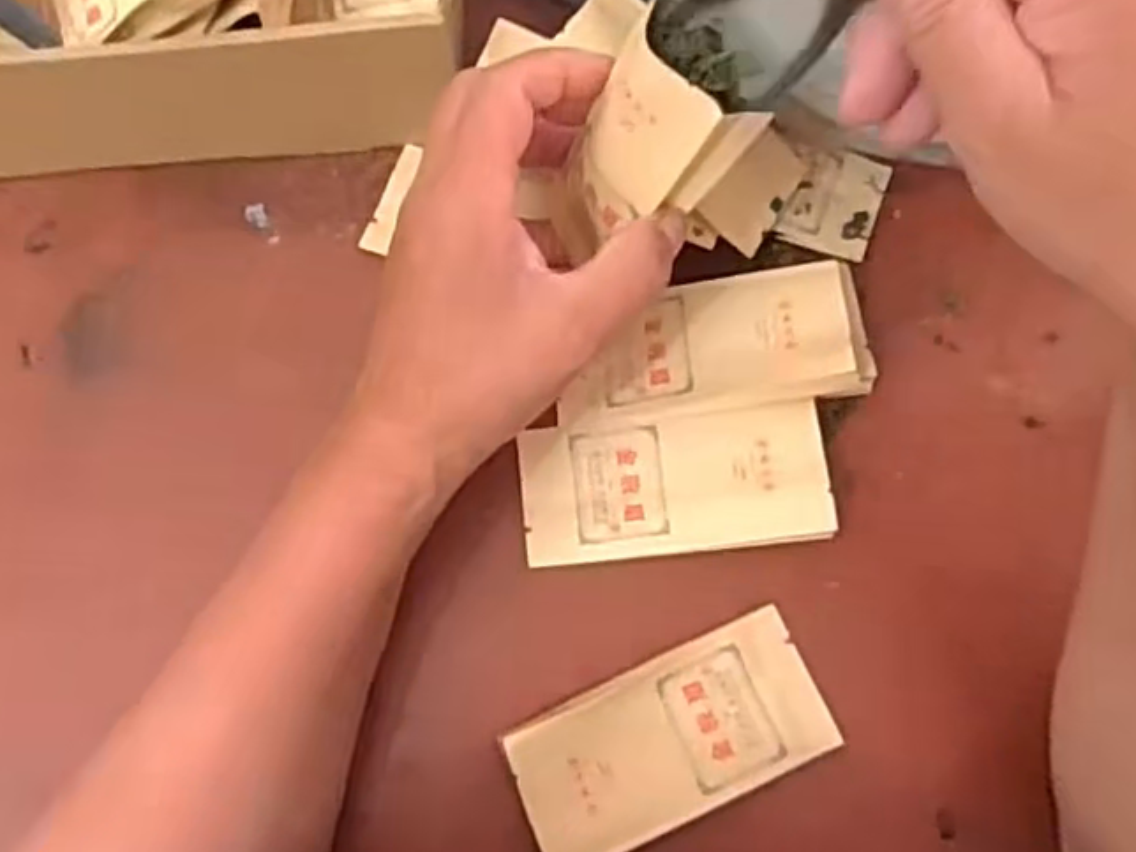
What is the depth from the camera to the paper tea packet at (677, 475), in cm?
40.3
